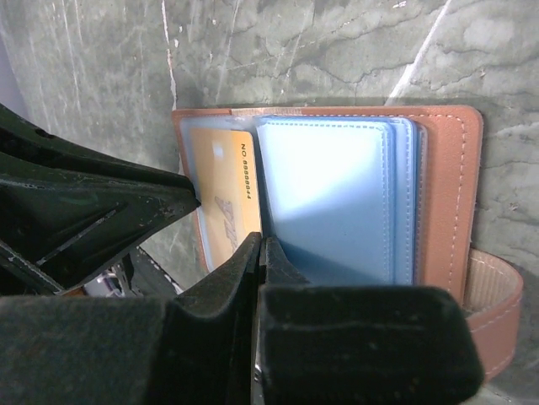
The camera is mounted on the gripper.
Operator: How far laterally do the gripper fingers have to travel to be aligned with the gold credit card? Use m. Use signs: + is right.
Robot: -0.021
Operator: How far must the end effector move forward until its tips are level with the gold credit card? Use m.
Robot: 0.032
